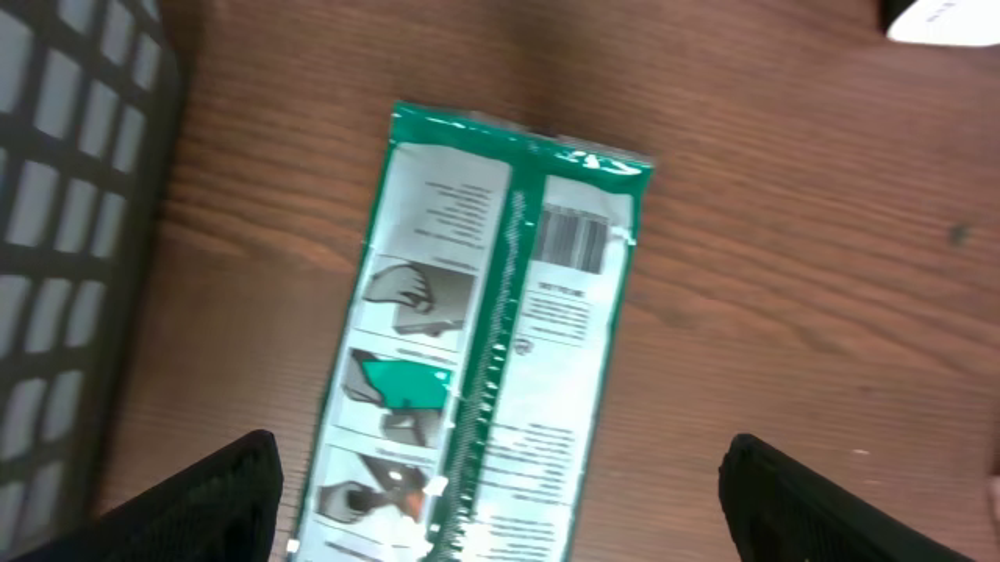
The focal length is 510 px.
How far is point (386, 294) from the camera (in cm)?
24.8
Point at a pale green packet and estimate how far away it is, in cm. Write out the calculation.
Position in the image: (463, 398)
Edges: (344, 328), (600, 389)
Size in pixels = sqrt((600 - 344)**2 + (389 - 328)**2) = 263 px
Real size ~ 13.0 cm
Distance from the camera = focal length * real size / size in pixels = 510 * 13.0 / 263 = 25.2 cm
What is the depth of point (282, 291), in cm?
25.9
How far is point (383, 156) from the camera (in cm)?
26.9
